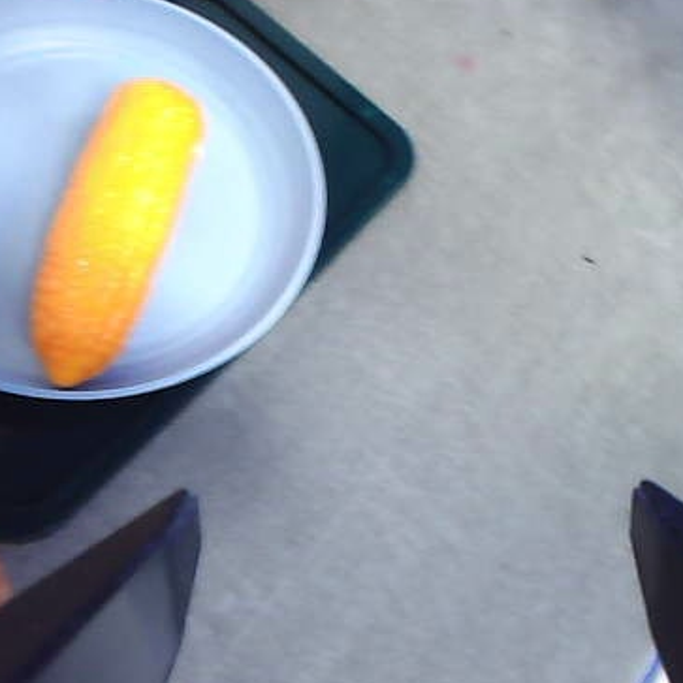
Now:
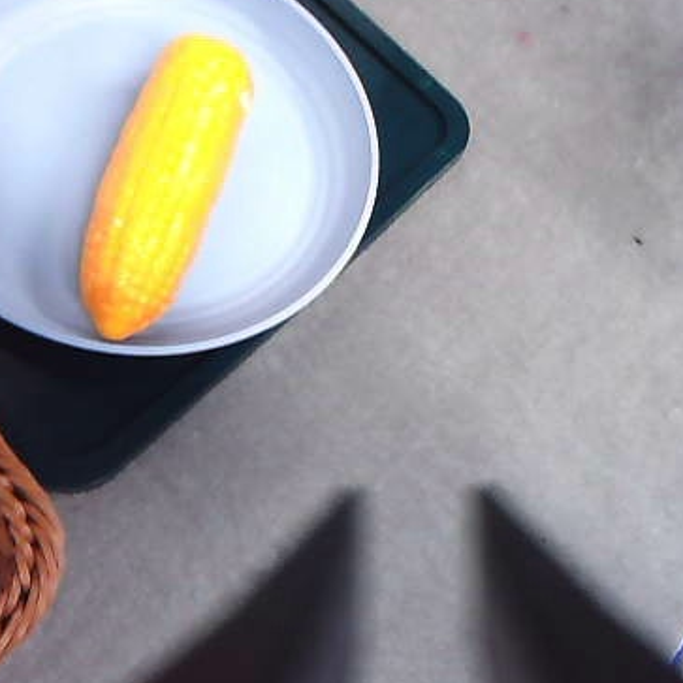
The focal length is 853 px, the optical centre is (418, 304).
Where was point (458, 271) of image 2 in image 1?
[409, 298]
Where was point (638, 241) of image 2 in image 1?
[589, 260]
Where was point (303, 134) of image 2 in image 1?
[249, 168]
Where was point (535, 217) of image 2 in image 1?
[485, 240]
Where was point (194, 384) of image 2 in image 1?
[146, 425]
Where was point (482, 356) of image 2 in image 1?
[437, 382]
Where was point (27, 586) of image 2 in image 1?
out of view
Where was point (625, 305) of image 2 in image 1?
[578, 324]
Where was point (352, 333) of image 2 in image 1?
[305, 366]
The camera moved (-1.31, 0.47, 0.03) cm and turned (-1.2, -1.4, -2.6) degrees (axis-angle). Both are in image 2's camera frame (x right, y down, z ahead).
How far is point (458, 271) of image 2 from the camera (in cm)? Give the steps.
Match in image 1: (409, 298)
Lens distortion: small
With the camera's turn undone = (409, 298) rotated by (1.2, 1.4, 2.6) degrees = (431, 280)
Parallax in x = 431 - 458 = -27 px
Pixels from centre = 431 - 418 = 13 px
Depth = (focal length * move right - pixels from centre * move ahead) / parallax = (853 * (-1.31) - 13 * 0.03) / (-27) = (-1117.43 - 0.39) / (-27) = -1117.82 / (-27) = 41.4 cm
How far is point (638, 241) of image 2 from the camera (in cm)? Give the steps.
Match in image 1: (589, 260)
Lens distortion: small
With the camera's turn undone = (589, 260) rotated by (1.2, 1.4, 2.6) degrees = (613, 250)
Parallax in x = 613 - 638 = -25 px
Pixels from centre = 613 - 418 = 195 px
Depth = (focal length * move right - pixels from centre * move ahead) / parallax = (853 * (-1.31) - 195 * 0.03) / (-25) = (-1117.43 - 5.85) / (-25) = -1123.28 / (-25) = 44.9 cm
